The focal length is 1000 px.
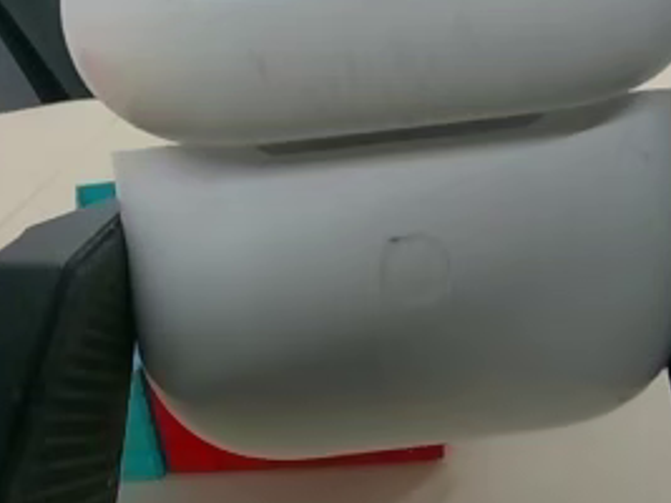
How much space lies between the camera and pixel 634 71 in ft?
0.266

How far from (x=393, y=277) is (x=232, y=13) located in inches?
1.02

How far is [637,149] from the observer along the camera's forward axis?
84 mm

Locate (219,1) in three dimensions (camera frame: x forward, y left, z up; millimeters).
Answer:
(77, 9, 20)

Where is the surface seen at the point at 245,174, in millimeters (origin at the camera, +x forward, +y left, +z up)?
(85, 8, 7)

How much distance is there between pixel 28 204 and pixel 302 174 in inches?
19.83

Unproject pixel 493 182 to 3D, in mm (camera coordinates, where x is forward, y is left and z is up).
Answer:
(83, -13, 6)

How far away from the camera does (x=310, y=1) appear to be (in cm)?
7.7

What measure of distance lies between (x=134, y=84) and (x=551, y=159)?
35mm

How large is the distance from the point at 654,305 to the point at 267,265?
3.4cm

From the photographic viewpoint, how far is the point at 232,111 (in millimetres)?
80

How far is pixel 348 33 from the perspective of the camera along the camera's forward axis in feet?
0.253

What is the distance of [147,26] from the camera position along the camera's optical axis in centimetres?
7.8

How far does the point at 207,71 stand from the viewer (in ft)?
0.257

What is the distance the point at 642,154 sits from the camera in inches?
3.31

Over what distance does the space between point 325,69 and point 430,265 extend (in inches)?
0.75

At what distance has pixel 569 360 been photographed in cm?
8.7
